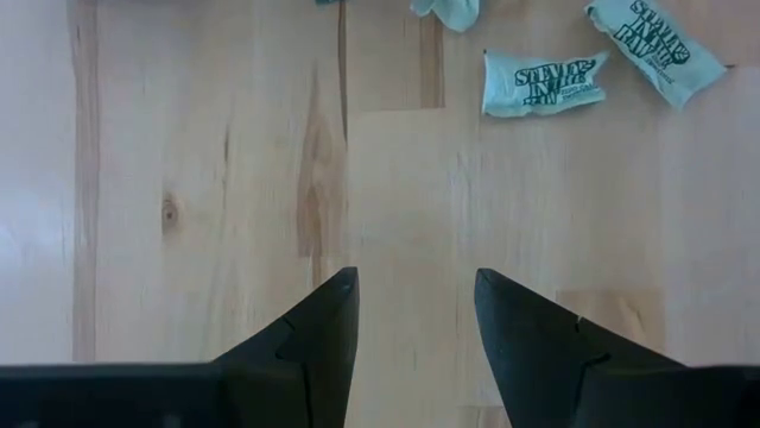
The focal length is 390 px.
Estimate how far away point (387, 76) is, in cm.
17.1
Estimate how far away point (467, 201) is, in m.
0.165
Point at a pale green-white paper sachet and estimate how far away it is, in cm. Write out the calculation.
Position in the image: (534, 85)
Edge pixels: (485, 83), (598, 85)
Span in pixels = sqrt((598 - 485)^2 + (85 - 83)^2) = 113 px
Actual span: about 4.4 cm
Distance = focal length * actual span / span in pixels = 390 * 4.4 / 113 = 15.2 cm
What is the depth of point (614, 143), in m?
0.161
